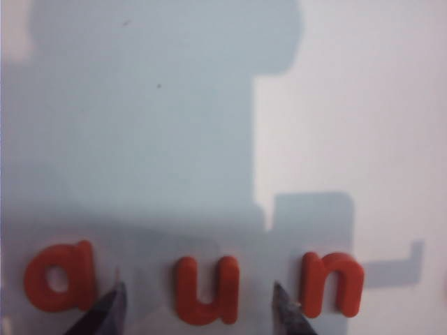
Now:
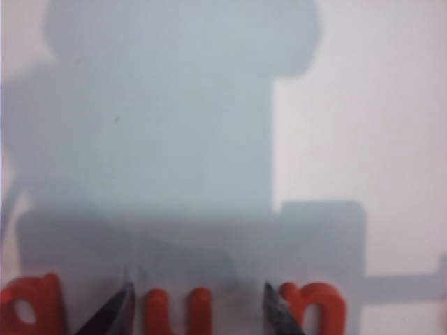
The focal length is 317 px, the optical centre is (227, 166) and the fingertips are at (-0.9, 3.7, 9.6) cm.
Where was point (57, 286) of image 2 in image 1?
[90, 253]
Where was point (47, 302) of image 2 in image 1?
[80, 269]
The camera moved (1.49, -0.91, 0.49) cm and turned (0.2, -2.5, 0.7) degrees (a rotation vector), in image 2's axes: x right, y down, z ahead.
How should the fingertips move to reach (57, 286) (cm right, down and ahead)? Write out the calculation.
Same point in image 1: (90, 253)
Lens distortion: small
Without the rotation = (90, 253) rotated by (-0.2, 2.5, -0.7) degrees = (107, 254)
Parallax in x = 107 - 57 = 50 px
Pixels from centre = 107 - 227 = -120 px
Depth = (focal length * move right - pixels from centre * move ahead) / parallax = (317 * 1.49 - (-120) * 0.49) / 50 = (472.33 - (-58.8)) / 50 = 531.13 / 50 = 10.6 cm
Right of the camera = (x - centre x) * depth / focal length = (57 - 227) * 10.6 / 317 = -5.7 cm
Down from the camera = (y - centre y) * depth / focal length = (286 - 166) * 10.6 / 317 = 4.0 cm
Offset = (right, down, depth) - fingertips = (-5.7, 4.0, 10.6) - (-0.9, 3.7, 9.6) = (-4.8, 0.3, 1.0) cm
Would the fingertips close on that exact spot? maybe
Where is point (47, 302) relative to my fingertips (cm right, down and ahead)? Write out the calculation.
Same point in image 1: (80, 269)
Lens distortion: small
Without the rotation = (80, 269) rotated by (-0.2, 2.5, -0.7) degrees = (98, 270)
Parallax in x = 98 - 47 = 51 px
Pixels from centre = 98 - 227 = -129 px
Depth = (focal length * move right - pixels from centre * move ahead) / parallax = (317 * 1.49 - (-129) * 0.49) / 51 = (472.33 - (-63.21)) / 51 = 535.54 / 51 = 10.5 cm
Right of the camera = (x - centre x) * depth / focal length = (47 - 227) * 10.5 / 317 = -6.0 cm
Down from the camera = (y - centre y) * depth / focal length = (302 - 166) * 10.5 / 317 = 4.5 cm
Offset = (right, down, depth) - fingertips = (-6.0, 4.5, 10.5) - (-0.9, 3.7, 9.6) = (-5.1, 0.8, 0.9) cm
Would the fingertips close on that exact spot? no
